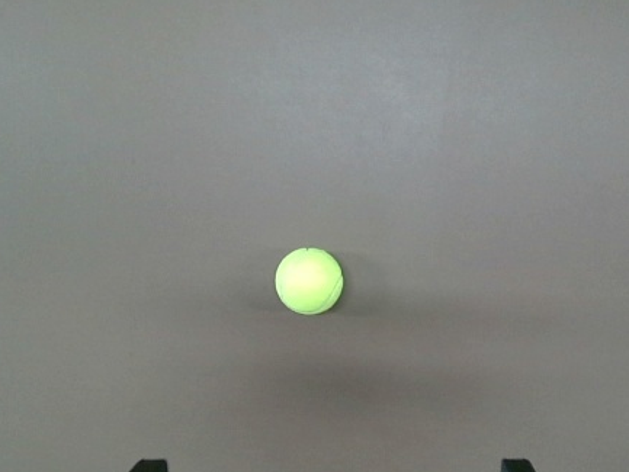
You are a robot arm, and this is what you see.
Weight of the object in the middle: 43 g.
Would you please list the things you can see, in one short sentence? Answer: I can see a yellow-green tennis ball on a plain grey surface, with two dark gripper tips at the bottom edge.
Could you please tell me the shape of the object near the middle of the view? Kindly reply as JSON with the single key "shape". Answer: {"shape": "sphere"}
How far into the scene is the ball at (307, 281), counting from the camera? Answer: 535mm
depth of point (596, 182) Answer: 535mm
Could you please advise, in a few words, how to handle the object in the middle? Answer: Grip gently around its middle; it may roll.
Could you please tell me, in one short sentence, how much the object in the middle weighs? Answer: The object in the middle weighs 43 g.
